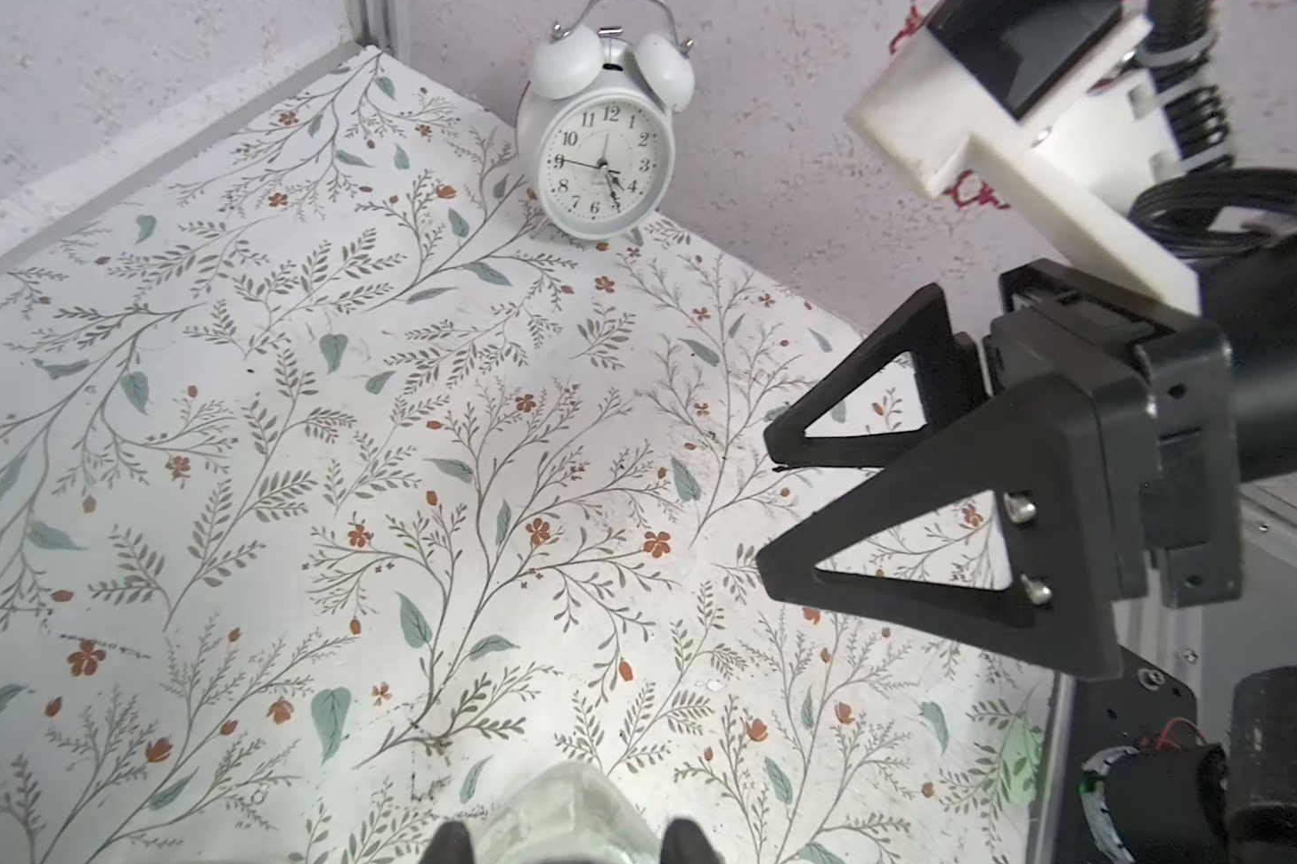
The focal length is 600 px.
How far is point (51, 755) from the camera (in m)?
0.276
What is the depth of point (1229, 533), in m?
0.114
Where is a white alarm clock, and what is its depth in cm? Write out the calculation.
Location: (603, 95)
Opposite edges: (525, 91), (672, 129)
Span in the image = √((672 - 525)² + (129 - 91)²) = 152 px
True span ≈ 10.1 cm
Distance = focal length × true span / span in the image = 600 × 10.1 / 152 = 39.9 cm
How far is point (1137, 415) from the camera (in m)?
0.111
